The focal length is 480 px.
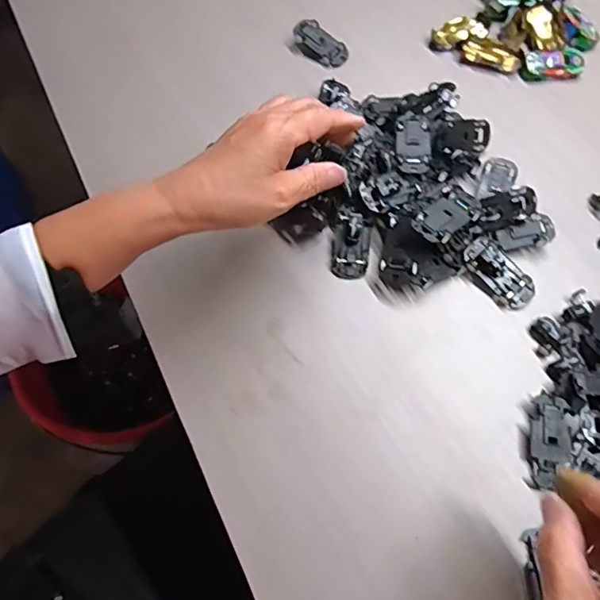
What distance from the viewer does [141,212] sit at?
0.298 metres

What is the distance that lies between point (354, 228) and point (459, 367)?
0.467 ft

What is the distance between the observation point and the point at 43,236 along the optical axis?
0.303m

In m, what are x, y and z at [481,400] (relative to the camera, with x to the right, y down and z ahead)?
(0.141, 0.078, 0.376)

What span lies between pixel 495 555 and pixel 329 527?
0.113 m

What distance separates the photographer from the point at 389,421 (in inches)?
14.63

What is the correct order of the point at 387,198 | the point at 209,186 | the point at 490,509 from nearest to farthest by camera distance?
the point at 209,186 → the point at 490,509 → the point at 387,198

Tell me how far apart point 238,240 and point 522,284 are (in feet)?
0.805

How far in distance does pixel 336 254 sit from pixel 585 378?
21.3 centimetres

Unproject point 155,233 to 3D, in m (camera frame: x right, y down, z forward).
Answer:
(-0.092, -0.042, 0.309)

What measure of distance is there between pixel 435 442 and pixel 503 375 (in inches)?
3.07

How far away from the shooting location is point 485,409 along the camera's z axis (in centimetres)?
37.2

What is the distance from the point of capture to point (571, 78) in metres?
0.514

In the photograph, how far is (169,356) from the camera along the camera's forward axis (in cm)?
37.7

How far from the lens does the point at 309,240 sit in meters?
0.428

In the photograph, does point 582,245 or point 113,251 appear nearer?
point 113,251

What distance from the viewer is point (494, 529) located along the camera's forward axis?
335 millimetres

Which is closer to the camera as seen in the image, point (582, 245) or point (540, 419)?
point (540, 419)

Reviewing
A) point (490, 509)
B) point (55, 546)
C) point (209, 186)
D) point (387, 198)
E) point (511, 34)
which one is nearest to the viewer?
point (209, 186)

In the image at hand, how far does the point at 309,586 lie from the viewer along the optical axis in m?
0.330

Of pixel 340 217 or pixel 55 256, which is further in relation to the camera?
pixel 340 217

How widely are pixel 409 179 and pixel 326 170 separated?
0.352ft

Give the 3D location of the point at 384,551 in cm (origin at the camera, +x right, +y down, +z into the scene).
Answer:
(5.9, 17.7, 34.0)
